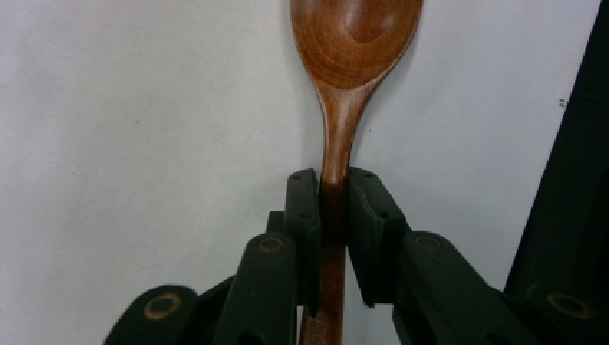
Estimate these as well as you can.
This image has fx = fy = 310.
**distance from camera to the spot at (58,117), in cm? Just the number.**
10.9

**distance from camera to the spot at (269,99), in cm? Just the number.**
10.9

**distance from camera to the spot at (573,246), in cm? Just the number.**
11.1

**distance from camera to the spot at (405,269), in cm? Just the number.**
6.5

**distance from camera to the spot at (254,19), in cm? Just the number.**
10.8

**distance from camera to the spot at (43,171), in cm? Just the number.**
11.0

